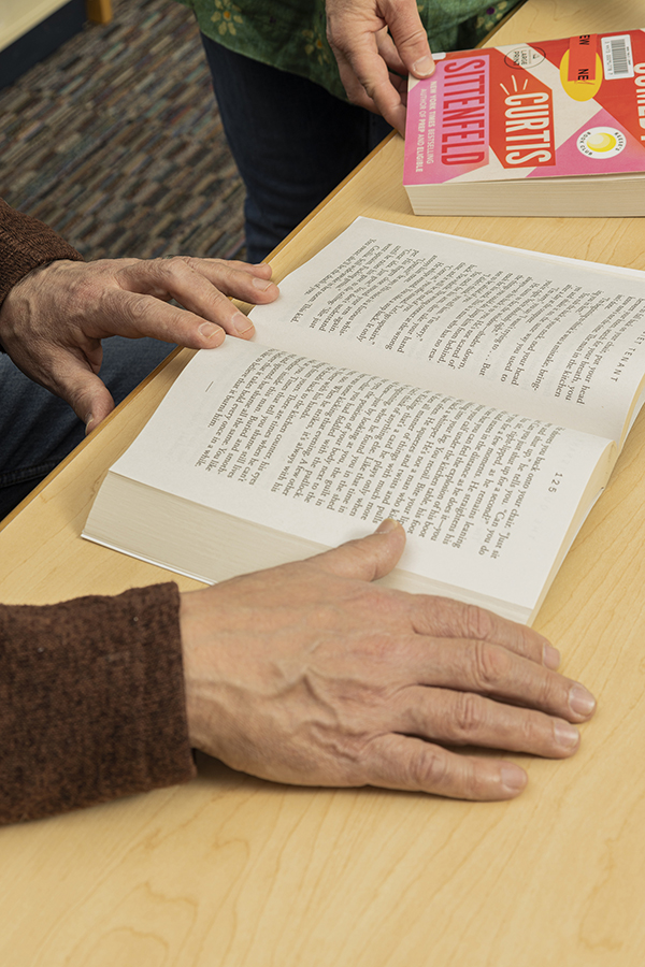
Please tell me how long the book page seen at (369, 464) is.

Roughly 21.5 centimeters

